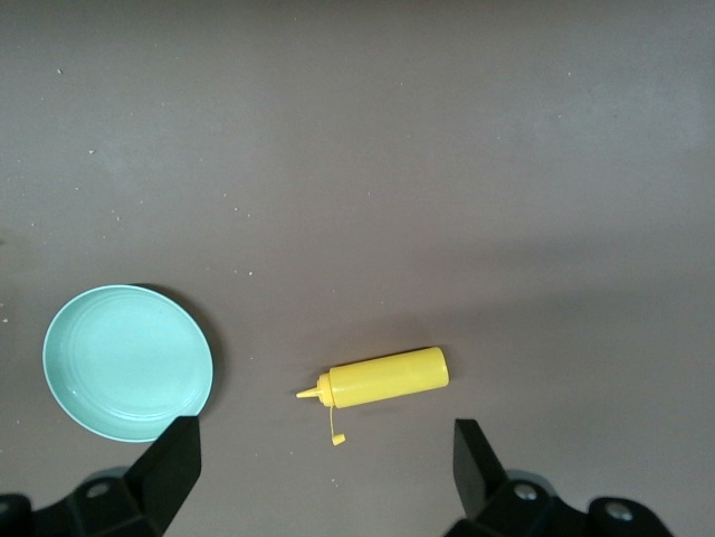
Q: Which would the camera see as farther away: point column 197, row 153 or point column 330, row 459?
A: Point column 330, row 459
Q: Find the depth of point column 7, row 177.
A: Roughly 490mm
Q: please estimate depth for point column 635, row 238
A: Roughly 518mm
